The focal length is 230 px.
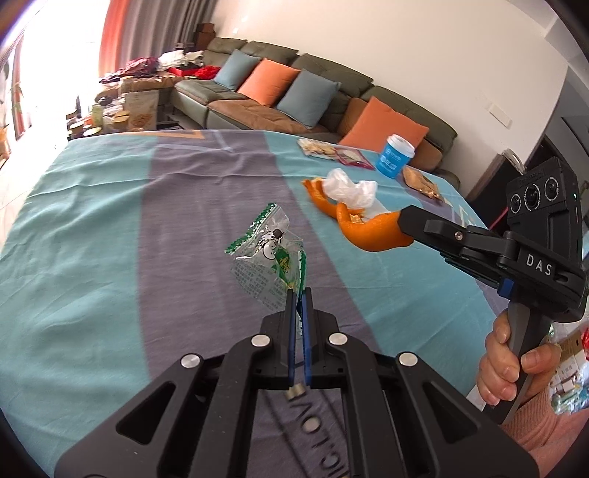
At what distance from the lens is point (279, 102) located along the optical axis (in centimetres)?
154.0

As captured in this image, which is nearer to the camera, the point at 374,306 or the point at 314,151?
the point at 374,306

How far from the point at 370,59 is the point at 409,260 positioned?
1865 mm

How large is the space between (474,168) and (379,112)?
855 millimetres

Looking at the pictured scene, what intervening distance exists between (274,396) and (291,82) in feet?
6.106

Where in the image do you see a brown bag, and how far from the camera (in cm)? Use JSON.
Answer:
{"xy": [420, 182], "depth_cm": 43.7}

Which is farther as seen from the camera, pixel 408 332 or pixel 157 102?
pixel 157 102

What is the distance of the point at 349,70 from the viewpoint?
1378mm

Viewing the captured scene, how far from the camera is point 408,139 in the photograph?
1125mm

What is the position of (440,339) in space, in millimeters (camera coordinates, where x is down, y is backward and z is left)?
(110, -190, -155)

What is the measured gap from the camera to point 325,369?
0.066 metres

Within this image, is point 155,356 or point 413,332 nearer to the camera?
point 155,356

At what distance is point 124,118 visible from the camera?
60.7 centimetres

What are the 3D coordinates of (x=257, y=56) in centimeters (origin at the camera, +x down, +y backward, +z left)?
(-175.9, -164.5, 38.0)

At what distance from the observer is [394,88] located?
4.420 feet

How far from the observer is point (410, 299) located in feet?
0.706

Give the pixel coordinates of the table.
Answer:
(92, 228)

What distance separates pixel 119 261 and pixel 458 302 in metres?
0.380

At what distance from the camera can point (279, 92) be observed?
1.512m
